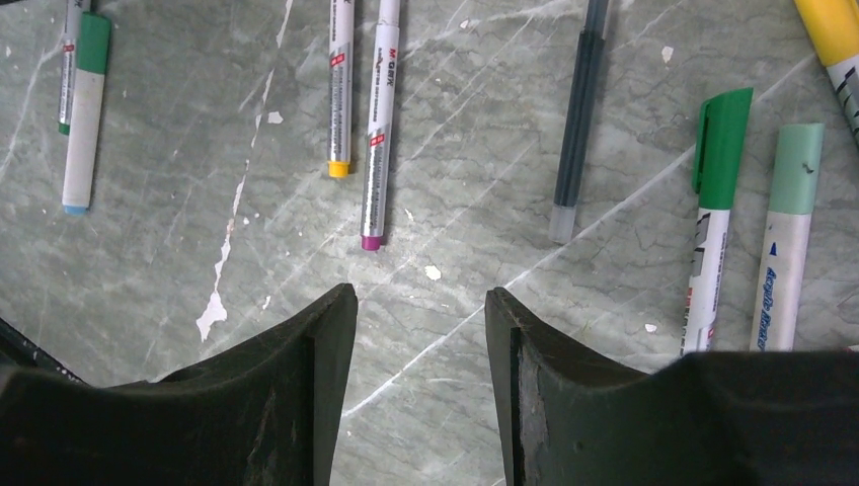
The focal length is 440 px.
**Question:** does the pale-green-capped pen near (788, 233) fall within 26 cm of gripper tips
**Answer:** yep

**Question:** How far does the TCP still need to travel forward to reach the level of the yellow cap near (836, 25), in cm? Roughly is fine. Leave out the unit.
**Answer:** 6

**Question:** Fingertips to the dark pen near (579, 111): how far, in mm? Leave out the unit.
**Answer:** 93

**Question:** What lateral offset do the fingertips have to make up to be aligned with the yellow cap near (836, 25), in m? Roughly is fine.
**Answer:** 0.13 right

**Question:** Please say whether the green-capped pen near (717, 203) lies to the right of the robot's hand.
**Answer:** yep

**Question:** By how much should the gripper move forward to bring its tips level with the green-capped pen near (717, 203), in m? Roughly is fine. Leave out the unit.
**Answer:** 0.03

